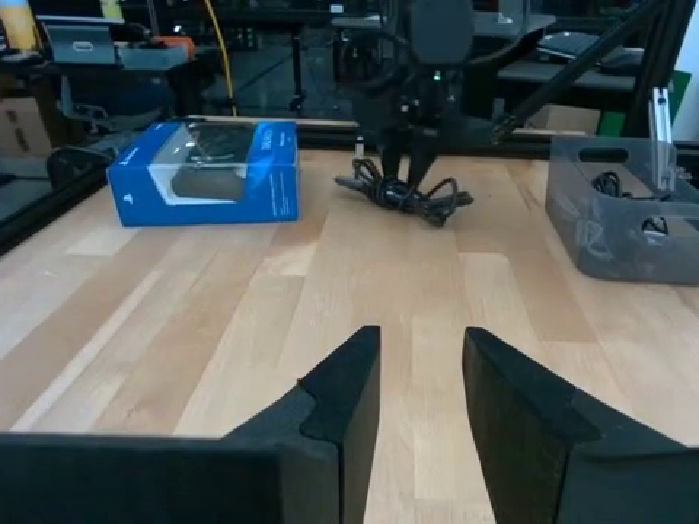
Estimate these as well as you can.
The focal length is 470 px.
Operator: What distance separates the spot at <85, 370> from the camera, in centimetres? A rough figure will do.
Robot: 33 centimetres.
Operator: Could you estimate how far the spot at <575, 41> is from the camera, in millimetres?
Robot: 1195 millimetres.
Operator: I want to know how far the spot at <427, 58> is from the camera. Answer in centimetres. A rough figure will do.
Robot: 43 centimetres.
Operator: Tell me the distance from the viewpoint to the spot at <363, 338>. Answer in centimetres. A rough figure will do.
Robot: 10 centimetres.
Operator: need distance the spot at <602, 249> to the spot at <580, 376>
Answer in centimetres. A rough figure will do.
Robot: 14 centimetres.
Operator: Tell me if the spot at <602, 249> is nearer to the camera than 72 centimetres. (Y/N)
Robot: Y.
